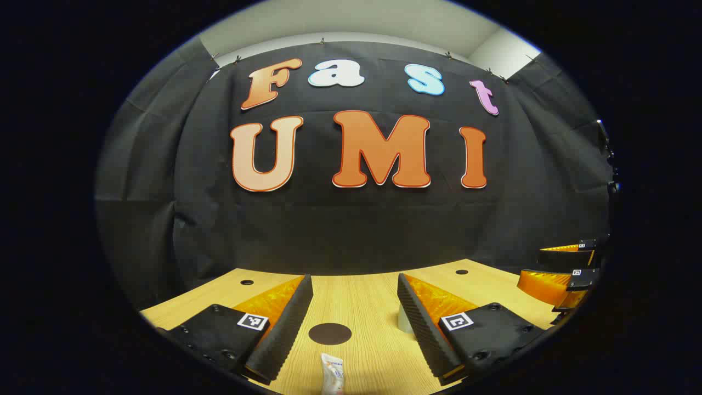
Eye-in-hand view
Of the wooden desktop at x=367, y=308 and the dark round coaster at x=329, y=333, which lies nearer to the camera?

dark round coaster

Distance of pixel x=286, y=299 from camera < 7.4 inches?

Yes

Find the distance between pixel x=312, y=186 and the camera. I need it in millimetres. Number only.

637

